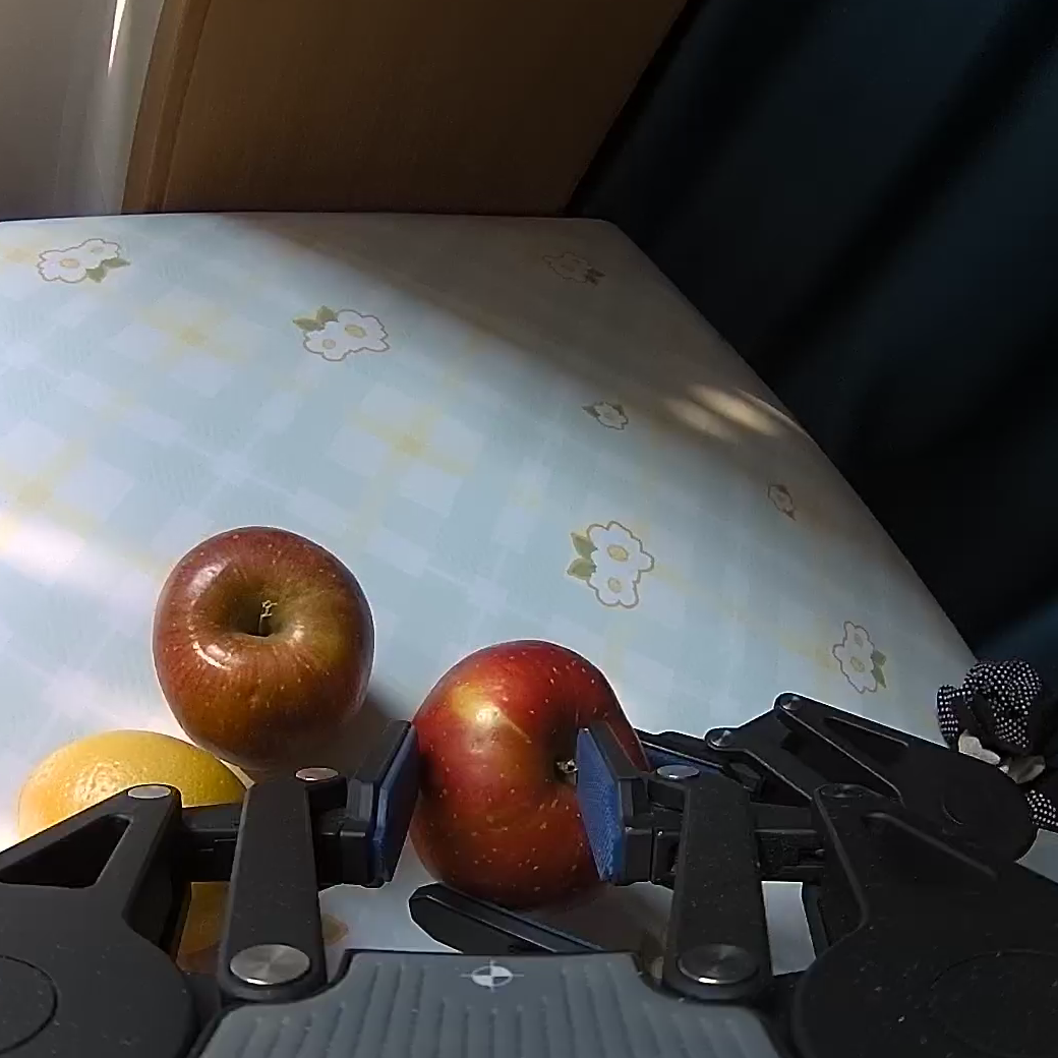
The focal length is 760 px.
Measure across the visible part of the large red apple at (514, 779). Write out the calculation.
True span ≈ 5.8 cm
Edge pixels: (466, 892), (570, 650)
Span in the image = √((570 - 466)² + (892 - 650)²) = 263 px
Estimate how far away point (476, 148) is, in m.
0.445
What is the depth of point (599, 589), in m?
0.307
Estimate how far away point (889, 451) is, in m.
0.462
